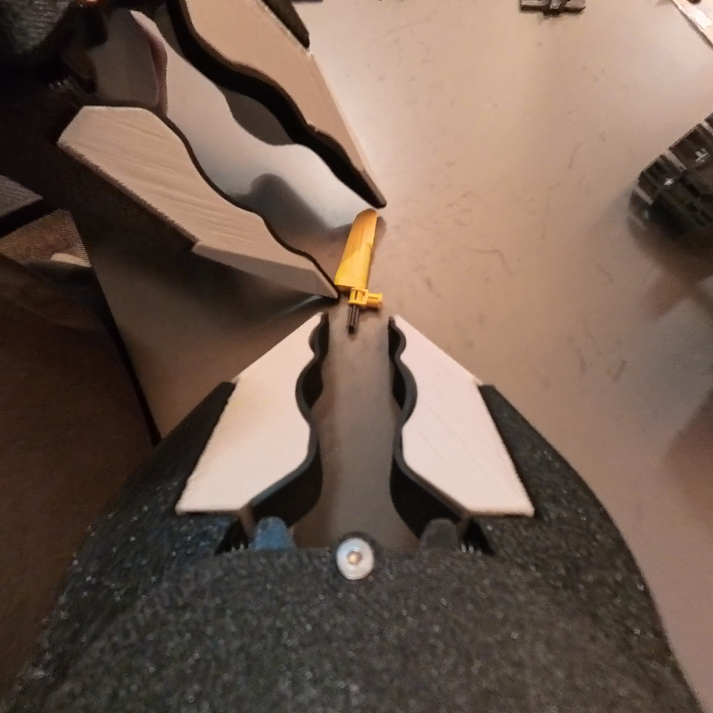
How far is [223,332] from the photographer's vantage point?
158mm

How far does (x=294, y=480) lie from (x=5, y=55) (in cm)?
12.1

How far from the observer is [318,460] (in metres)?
0.076

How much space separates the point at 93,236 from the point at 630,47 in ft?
1.052

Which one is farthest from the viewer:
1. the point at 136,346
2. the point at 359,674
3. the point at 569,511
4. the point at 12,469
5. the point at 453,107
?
the point at 453,107

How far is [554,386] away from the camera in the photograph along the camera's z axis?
14.8 centimetres

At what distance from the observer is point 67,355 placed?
139 mm

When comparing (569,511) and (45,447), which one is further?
(45,447)

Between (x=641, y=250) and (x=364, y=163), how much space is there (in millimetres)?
144

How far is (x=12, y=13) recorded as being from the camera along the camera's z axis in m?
0.076

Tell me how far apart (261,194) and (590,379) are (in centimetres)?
18.7

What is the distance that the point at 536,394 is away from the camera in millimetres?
147

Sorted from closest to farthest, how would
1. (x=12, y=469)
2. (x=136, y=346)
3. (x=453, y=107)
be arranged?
(x=12, y=469) → (x=136, y=346) → (x=453, y=107)

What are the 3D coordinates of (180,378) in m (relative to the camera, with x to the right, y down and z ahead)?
(-0.081, 0.009, 0.154)

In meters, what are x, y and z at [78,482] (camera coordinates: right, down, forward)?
(-0.097, 0.044, 0.117)

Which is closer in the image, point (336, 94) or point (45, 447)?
point (45, 447)

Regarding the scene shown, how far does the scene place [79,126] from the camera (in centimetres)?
9.0

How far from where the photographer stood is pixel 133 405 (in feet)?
0.477

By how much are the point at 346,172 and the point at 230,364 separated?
0.101m

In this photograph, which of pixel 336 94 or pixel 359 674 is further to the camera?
pixel 336 94

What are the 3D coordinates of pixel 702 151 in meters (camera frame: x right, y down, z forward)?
(0.141, -0.084, 0.130)

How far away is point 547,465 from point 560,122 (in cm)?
20.0

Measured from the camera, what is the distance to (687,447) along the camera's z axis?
140mm
